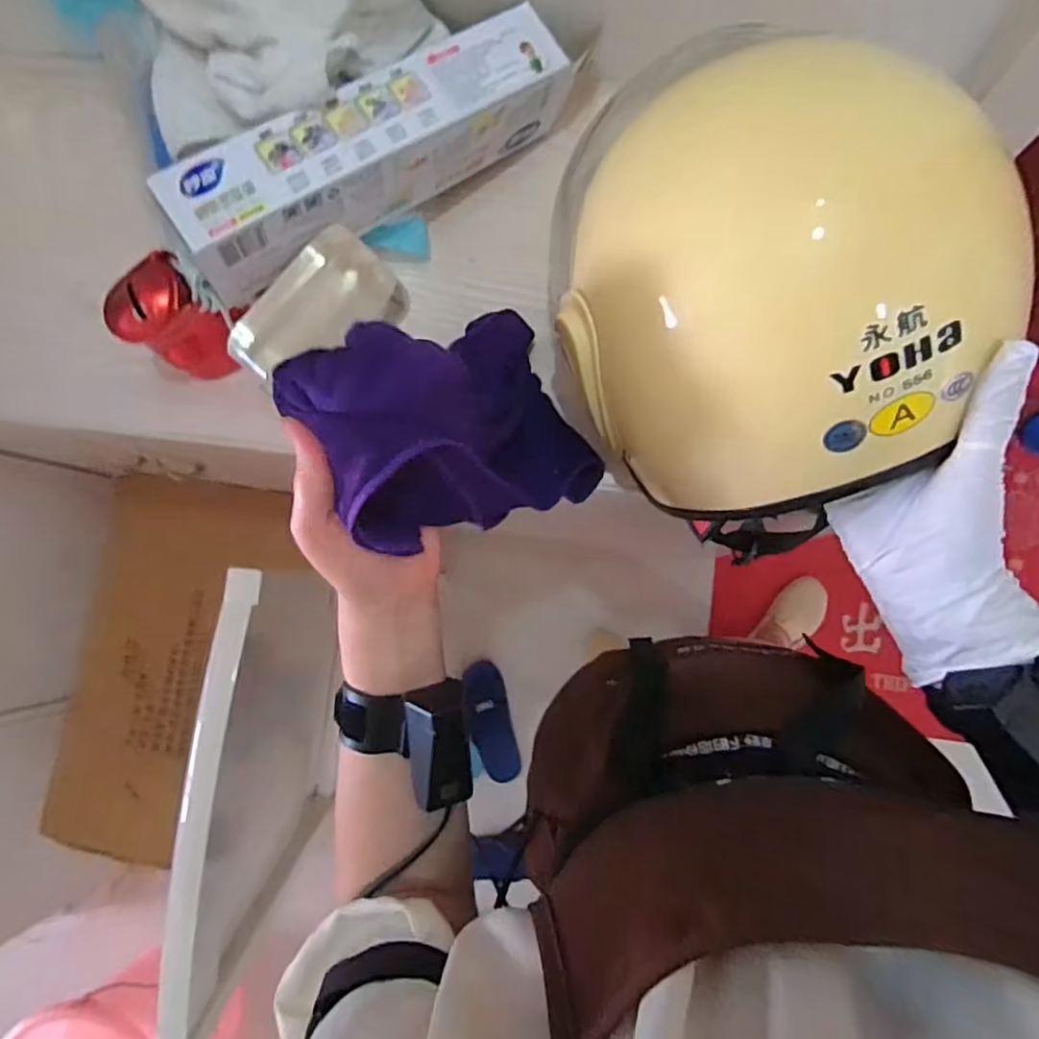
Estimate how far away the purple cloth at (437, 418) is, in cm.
39.4
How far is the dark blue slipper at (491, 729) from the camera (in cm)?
133.2
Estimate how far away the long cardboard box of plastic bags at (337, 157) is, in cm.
44.6
